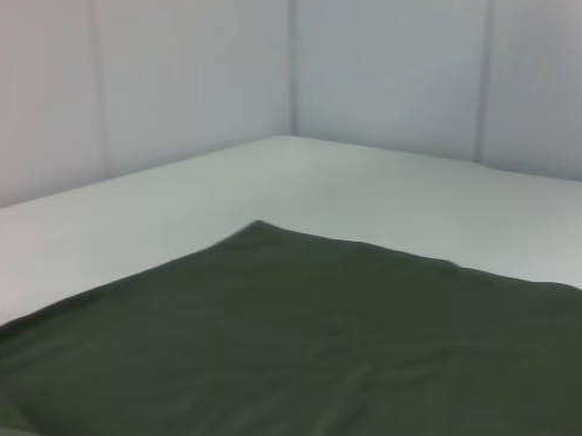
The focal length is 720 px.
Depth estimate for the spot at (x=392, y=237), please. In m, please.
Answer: 0.777
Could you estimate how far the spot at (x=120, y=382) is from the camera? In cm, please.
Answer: 50.8
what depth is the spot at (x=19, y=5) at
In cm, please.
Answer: 91.8
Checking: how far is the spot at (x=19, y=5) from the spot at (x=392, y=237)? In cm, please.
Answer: 55.0
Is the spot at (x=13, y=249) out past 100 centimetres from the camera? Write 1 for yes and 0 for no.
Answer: 0
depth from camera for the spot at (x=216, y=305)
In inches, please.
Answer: 24.7
